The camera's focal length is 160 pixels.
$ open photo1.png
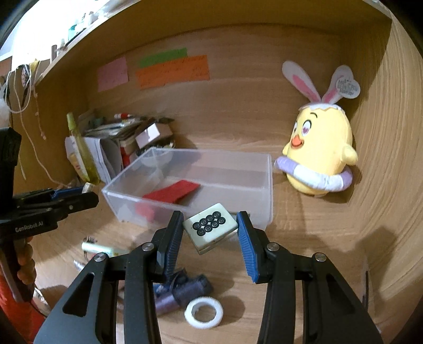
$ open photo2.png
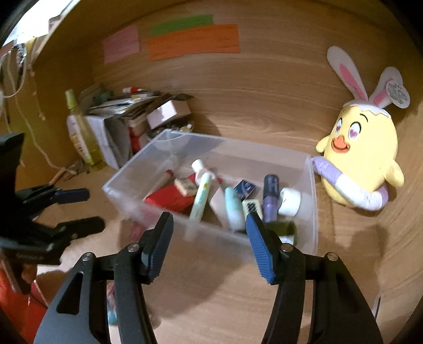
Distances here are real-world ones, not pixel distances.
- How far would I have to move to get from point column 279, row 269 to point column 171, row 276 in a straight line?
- 0.159 m
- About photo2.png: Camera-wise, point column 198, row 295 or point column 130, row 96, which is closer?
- point column 198, row 295
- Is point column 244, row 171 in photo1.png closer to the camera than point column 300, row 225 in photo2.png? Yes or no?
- no
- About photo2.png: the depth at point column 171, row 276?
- 0.173 m
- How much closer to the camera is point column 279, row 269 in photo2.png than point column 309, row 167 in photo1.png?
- 0.166 m
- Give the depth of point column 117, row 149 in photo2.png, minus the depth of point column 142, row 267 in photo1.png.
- 0.257 m
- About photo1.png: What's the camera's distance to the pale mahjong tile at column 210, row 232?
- 0.109 m
